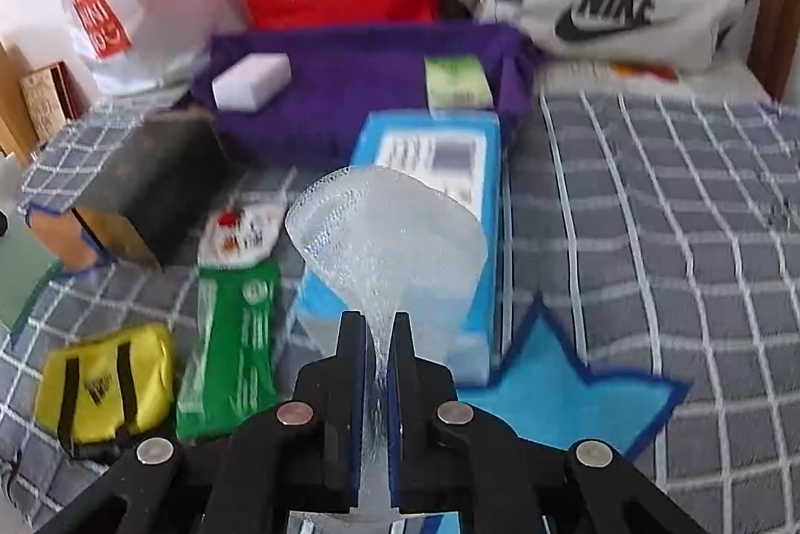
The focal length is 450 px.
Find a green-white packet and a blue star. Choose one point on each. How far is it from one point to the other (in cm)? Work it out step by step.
Green-white packet: at (458, 83), depth ≈ 36.0 cm
Blue star: at (553, 392), depth ≈ 20.1 cm
Offset across the image ≈ 20.0 cm
Depth offset = 36.0 − 20.1 = 15.9 cm
Total distance = √(offset across the image² + depth offset²) = √(20.0² + 15.9²) = 25.6 cm
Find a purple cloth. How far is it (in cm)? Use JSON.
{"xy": [350, 79], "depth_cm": 45.1}
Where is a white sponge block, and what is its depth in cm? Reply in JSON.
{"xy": [250, 83], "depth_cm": 41.2}
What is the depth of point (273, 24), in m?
0.51
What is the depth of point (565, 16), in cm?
39.6
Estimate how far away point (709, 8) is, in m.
0.34
